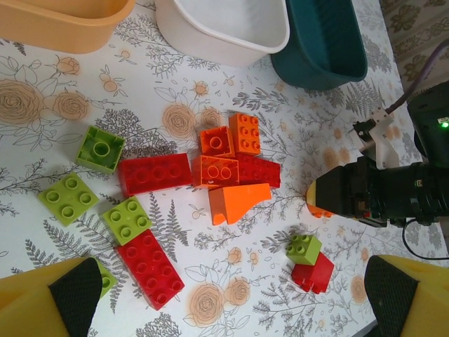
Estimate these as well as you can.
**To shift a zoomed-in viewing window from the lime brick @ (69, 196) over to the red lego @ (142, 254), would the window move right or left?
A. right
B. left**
A

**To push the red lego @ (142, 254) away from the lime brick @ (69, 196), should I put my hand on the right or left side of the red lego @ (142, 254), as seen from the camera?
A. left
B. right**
A

